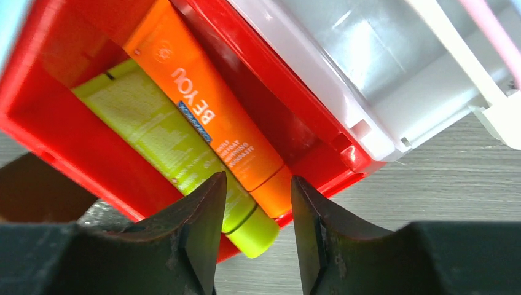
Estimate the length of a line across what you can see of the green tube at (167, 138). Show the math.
Physical span ~ 15.0 cm
Opposite edges: (101, 74), (273, 241)
Apparent span = sqrt((273 - 101)**2 + (241 - 74)**2) = 240 px
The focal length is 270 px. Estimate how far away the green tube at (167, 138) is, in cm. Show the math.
Distance from the camera = focal length * physical span / apparent span = 270 * 15.0 / 240 = 16.9 cm
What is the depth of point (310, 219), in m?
0.086
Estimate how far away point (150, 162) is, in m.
0.162
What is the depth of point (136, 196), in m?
0.155
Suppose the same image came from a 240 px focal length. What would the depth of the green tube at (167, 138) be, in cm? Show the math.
Distance from the camera = focal length * physical span / apparent span = 240 * 15.0 / 240 = 15.0 cm
